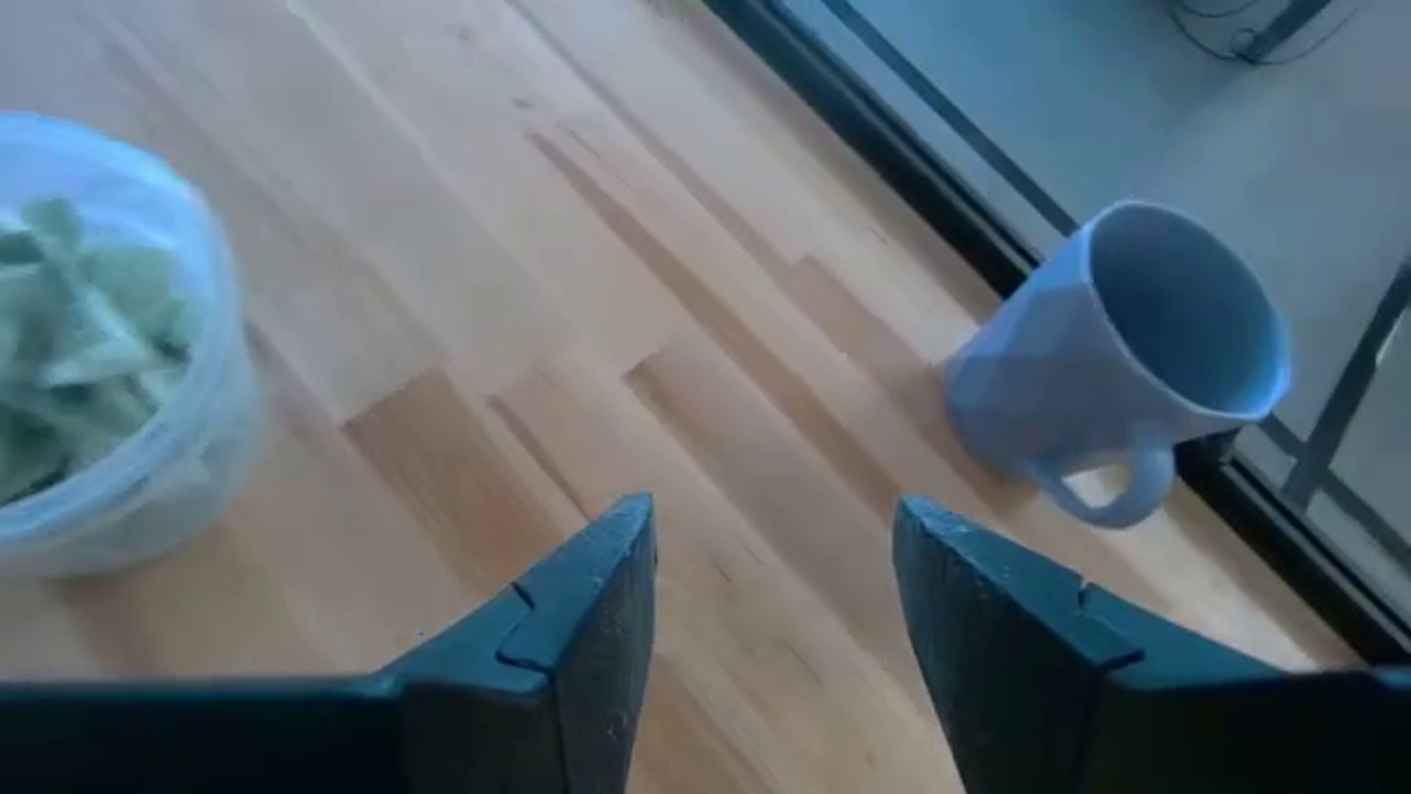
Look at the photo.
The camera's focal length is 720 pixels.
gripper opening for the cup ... 8 cm
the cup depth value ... 23 cm
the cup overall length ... 12 cm
